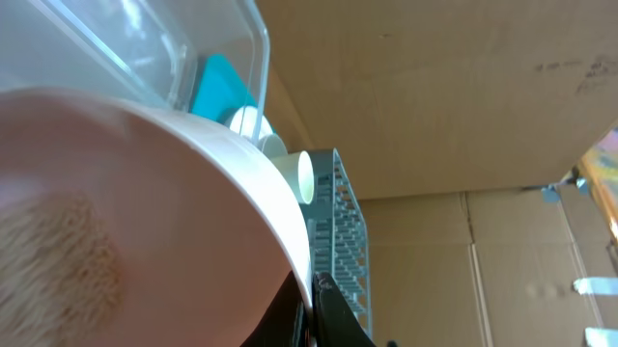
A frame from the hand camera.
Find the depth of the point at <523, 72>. Close to 64.5 centimetres.
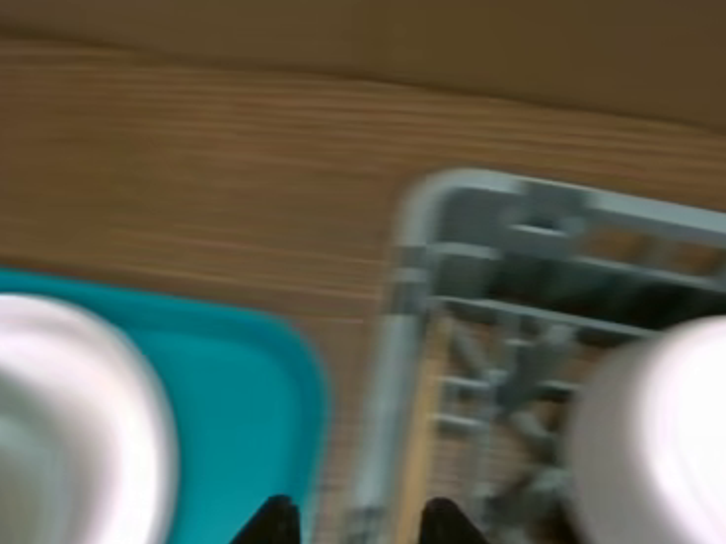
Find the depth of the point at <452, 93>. Close to 41.7 centimetres.
